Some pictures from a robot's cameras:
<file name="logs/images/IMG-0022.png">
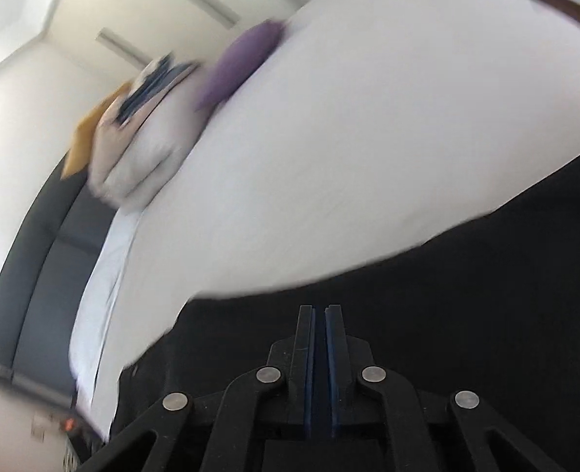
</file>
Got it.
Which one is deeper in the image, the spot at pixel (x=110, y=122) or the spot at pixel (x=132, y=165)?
The spot at pixel (x=132, y=165).
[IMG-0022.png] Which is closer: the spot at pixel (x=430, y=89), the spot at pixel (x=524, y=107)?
The spot at pixel (x=524, y=107).
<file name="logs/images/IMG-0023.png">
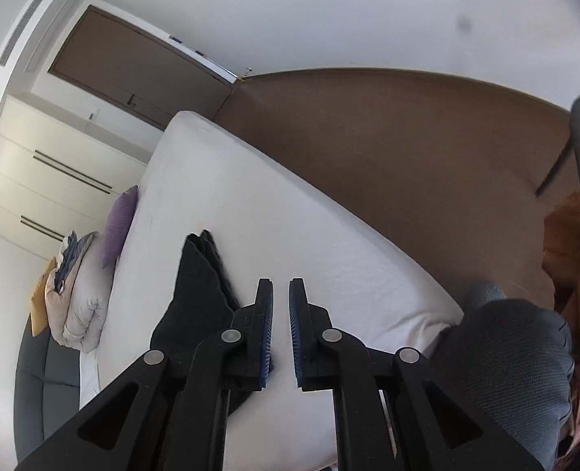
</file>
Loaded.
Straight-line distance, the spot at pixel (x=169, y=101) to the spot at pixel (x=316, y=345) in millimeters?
3411 mm.
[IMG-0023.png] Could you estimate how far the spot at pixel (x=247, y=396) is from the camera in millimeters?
199 mm.
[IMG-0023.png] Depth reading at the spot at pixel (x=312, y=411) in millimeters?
150 mm.
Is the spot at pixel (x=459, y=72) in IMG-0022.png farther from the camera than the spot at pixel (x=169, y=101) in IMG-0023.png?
No.
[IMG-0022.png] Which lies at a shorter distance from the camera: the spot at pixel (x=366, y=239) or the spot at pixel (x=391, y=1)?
The spot at pixel (x=366, y=239).
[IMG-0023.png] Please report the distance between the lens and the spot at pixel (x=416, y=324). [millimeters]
138 mm.
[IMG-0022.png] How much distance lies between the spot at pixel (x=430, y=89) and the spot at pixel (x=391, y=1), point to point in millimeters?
399 mm.
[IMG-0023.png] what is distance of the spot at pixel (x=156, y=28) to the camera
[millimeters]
1905 mm.
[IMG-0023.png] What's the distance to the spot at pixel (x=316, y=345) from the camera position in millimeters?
81 mm.
